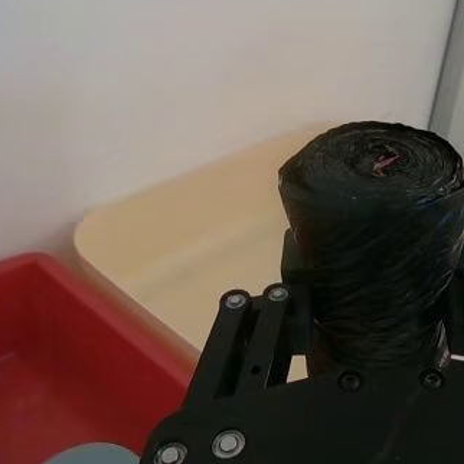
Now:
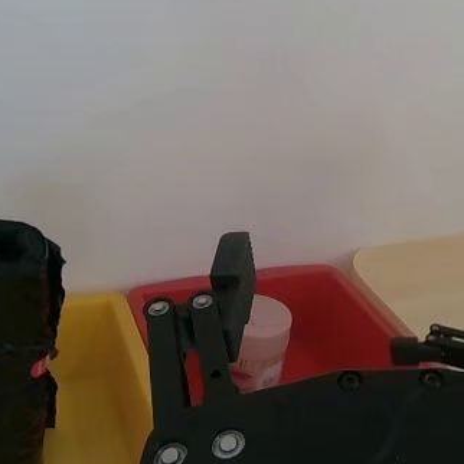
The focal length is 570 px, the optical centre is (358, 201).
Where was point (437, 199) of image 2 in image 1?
[175, 125]
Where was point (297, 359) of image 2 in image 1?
[25, 383]
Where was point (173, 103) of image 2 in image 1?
out of view
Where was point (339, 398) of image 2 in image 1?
on the gripper
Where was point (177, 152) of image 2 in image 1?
out of view
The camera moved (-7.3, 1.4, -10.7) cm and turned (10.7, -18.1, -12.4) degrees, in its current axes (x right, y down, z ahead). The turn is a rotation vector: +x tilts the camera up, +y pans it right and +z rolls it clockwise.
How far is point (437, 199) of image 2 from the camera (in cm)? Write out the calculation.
Match in image 1: (175, 125)
Lens distortion: small
Without the rotation = (175, 125) rotated by (-10.7, 18.1, 12.4) degrees = (369, 217)
Disparity in x = 369 - 437 = -68 px
Pixels from centre = 369 - 358 = 11 px
Depth = (focal length · move right - pixels from centre · move ahead) / disparity = (570 · (-7.3) - 11 · (-10.7)) / (-68) = (-4161 - (-117.7)) / (-68) = -4043.3 / (-68) = 59.5 cm
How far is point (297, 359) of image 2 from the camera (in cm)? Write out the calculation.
Match in image 1: (25, 383)
Lens distortion: small
Without the rotation = (25, 383) rotated by (-10.7, 18.1, 12.4) degrees = (182, 421)
Disparity in x = 182 - 297 = -115 px
Pixels from centre = 182 - 358 = -176 px
Depth = (focal length · move right - pixels from centre · move ahead) / disparity = (570 · (-7.3) - (-176) · (-10.7)) / (-115) = (-4161 - 1883.2) / (-115) = -6044.2 / (-115) = 52.6 cm
